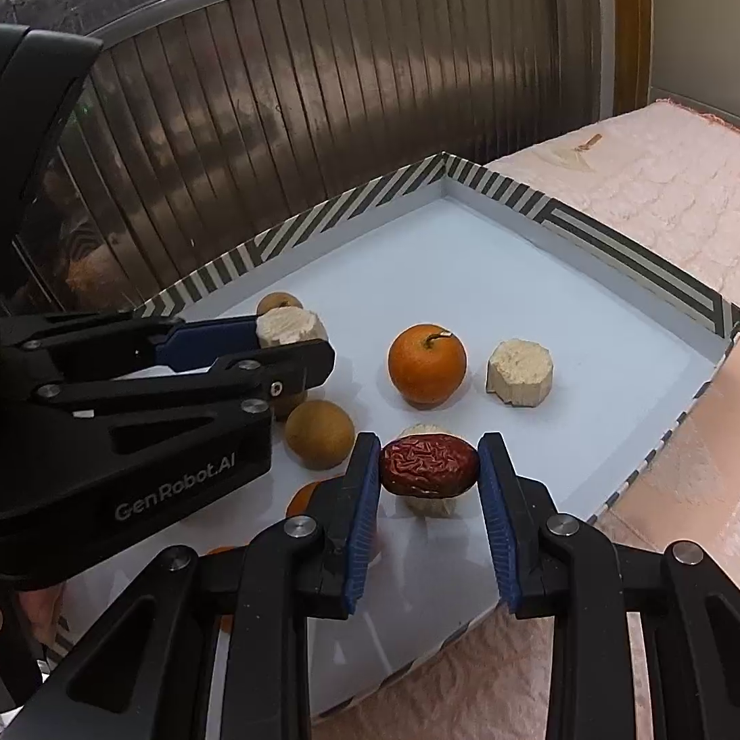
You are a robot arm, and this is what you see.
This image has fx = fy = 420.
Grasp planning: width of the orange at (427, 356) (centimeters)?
3.1cm.

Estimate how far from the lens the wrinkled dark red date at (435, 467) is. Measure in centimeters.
11.0cm.

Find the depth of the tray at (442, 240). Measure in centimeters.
25.8cm.

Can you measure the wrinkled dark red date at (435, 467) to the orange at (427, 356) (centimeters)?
5.8cm.

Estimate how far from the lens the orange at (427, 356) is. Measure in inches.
6.3in.

